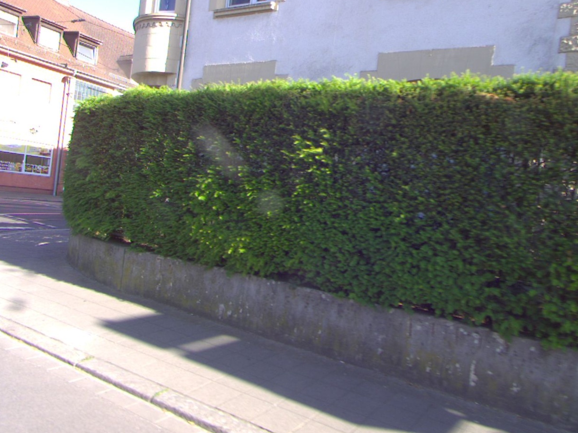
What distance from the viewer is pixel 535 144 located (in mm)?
3460

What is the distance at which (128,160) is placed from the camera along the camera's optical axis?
6163 mm

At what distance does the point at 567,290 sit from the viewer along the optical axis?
10.7ft

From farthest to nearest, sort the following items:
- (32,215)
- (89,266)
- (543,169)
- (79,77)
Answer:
(79,77)
(32,215)
(89,266)
(543,169)

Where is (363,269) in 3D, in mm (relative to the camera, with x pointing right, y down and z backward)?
(680, 460, -4184)

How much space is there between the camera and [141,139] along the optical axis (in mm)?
6102

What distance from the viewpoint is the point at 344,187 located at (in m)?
4.29

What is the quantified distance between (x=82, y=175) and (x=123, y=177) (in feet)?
3.71

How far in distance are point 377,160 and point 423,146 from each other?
0.44 metres

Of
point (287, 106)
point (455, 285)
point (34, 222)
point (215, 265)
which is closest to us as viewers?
point (455, 285)

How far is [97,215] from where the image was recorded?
257 inches

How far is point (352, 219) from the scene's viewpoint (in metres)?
4.22

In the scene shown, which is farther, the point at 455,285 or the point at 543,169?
the point at 455,285

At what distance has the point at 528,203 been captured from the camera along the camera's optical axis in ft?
11.4

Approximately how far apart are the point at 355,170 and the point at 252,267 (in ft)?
4.92

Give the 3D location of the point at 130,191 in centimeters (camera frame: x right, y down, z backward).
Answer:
(-196, -31, -602)

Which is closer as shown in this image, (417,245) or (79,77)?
(417,245)

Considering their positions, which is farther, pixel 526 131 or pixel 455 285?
pixel 455 285

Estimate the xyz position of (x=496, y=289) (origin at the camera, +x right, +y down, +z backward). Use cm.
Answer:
(183, 62, -401)

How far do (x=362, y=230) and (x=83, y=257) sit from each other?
15.2ft

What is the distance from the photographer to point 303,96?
486 cm

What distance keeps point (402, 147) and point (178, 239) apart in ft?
9.29

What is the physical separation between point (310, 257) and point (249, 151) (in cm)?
129
